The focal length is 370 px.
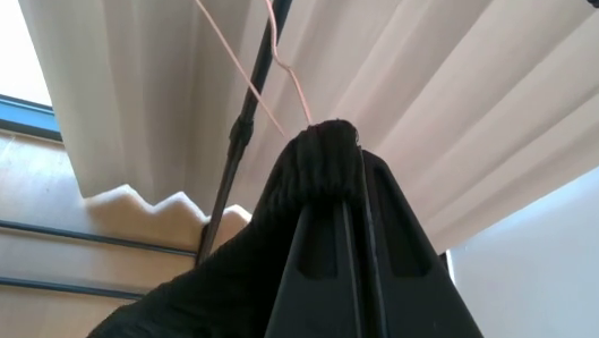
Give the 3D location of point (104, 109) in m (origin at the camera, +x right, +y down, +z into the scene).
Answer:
(-0.486, -0.149, 0.960)

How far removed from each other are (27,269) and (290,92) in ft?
3.04

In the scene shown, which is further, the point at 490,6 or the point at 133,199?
the point at 133,199

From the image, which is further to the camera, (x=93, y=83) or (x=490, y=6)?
(x=93, y=83)

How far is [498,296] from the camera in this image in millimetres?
1207

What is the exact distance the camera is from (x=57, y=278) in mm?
1115

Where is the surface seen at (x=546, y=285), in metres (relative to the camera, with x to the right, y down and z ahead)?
(0.745, 0.350, 1.051)

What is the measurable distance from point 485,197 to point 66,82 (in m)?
1.17

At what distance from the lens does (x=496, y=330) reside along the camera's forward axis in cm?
118.7

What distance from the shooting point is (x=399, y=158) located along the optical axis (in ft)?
3.28

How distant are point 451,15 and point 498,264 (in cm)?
94.6

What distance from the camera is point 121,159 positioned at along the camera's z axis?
1.16 metres

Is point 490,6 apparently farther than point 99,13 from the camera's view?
No

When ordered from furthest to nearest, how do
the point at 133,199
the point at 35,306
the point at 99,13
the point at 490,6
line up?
the point at 133,199 → the point at 35,306 → the point at 99,13 → the point at 490,6

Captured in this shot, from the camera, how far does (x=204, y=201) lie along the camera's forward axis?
1277 mm

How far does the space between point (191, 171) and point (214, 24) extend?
1.896 feet

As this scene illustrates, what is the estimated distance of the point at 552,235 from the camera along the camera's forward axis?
3.514 feet

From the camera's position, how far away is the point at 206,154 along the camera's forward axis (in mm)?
1078

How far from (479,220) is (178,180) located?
103.8 cm

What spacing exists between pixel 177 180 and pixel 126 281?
0.35 m

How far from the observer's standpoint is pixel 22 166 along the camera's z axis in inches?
48.83

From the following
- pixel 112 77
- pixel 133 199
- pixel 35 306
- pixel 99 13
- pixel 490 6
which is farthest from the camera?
pixel 133 199

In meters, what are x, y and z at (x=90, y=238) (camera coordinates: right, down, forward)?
(-0.655, 0.219, 1.194)
